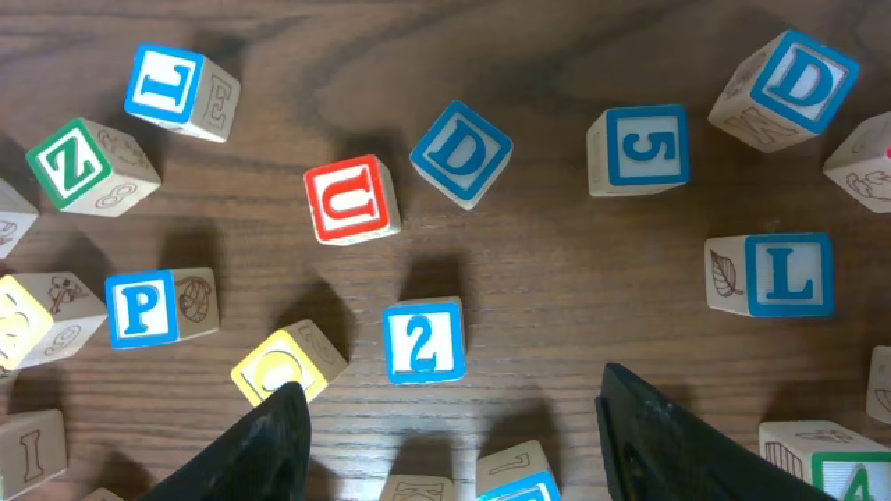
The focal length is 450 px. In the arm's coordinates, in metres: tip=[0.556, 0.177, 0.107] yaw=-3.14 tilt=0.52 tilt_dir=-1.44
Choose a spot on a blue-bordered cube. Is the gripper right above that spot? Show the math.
Blue-bordered cube: pixel (422, 322)
Where the gripper would land: (456, 357)
Offset right in the image ~ -0.013 m
Offset up in the image ~ 0.014 m
Image right, in the arm's axes = (cos(yaw), sin(yaw)) = (cos(-3.14), sin(-3.14)) = (-1.000, -0.002)
Image up, in the arm's axes = (-sin(yaw), cos(yaw)) = (0.002, -1.000)
Move = offset right * image right + offset up * image up = -0.013 * (-1.000, -0.002) + 0.014 * (0.002, -1.000) = (0.013, -0.014) m
Goal = tip + move = (0.556, 0.177) + (0.013, -0.014) = (0.569, 0.163) m
Distance to move = sqrt(0.013**2 + (-0.014)**2) = 0.019 m
Lined up (within 0.02 m)? 0.019 < 0.02, so yes
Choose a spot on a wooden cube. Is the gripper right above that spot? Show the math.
Wooden cube: pixel (295, 356)
Where the gripper would land: (456, 357)
Offset right in the image ~ -0.063 m
Offset up in the image ~ -0.001 m
Image right, in the arm's axes = (cos(yaw), sin(yaw)) = (cos(-3.14), sin(-3.14)) = (-1.000, -0.002)
Image up, in the arm's axes = (-sin(yaw), cos(yaw)) = (0.002, -1.000)
Move = offset right * image right + offset up * image up = -0.063 * (-1.000, -0.002) + (-0.001) * (0.002, -1.000) = (0.063, 0.001) m
Goal = tip + move = (0.556, 0.177) + (0.063, 0.001) = (0.619, 0.178) m
Distance to move = sqrt(0.063**2 + 0.001**2) = 0.063 m
Lined up (within 0.02 m)? 0.063 >= 0.02, so no
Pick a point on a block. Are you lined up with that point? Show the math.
Block: pixel (784, 95)
Where the gripper would land: (456, 357)
Offset right in the image ~ 0.122 m
Offset up in the image ~ 0.099 m
Image right, in the arm's axes = (cos(yaw), sin(yaw)) = (cos(-3.14), sin(-3.14)) = (-1.000, -0.002)
Image up, in the arm's axes = (-sin(yaw), cos(yaw)) = (0.002, -1.000)
Move = offset right * image right + offset up * image up = 0.122 * (-1.000, -0.002) + 0.099 * (0.002, -1.000) = (-0.122, -0.099) m
Goal = tip + move = (0.556, 0.177) + (-0.122, -0.099) = (0.434, 0.078) m
Distance to move = sqrt((-0.122)**2 + (-0.099)**2) = 0.157 m
Lined up (within 0.02 m)? 0.157 >= 0.02, so no
